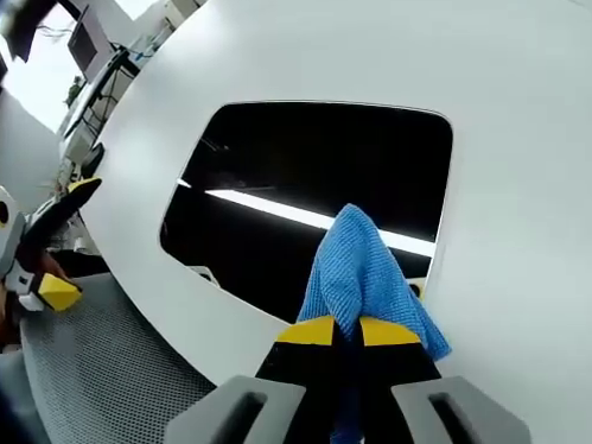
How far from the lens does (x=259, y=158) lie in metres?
0.190

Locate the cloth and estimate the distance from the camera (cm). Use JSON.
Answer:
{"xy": [356, 261], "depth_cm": 10.9}

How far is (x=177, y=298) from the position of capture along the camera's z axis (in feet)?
0.641

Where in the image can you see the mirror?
(296, 172)

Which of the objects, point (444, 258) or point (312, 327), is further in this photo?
point (444, 258)

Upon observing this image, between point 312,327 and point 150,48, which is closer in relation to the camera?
point 312,327

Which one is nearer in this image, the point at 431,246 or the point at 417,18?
the point at 431,246

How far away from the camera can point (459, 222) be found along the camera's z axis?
0.119 meters

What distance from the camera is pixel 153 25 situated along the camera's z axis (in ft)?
8.204

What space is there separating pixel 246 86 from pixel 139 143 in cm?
21.5

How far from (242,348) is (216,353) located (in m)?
0.027

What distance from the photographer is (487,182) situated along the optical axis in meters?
0.117

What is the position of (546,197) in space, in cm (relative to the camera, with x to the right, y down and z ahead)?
(15.4, -1.2, 9.6)

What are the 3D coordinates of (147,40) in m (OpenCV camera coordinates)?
(-2.485, -2.703, 2.623)

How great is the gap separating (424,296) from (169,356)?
215 millimetres

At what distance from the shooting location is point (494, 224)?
11.0 cm

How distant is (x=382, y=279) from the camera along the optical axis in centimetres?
10.6

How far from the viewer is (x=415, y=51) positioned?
16.7cm

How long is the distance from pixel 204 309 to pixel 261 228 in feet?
0.265
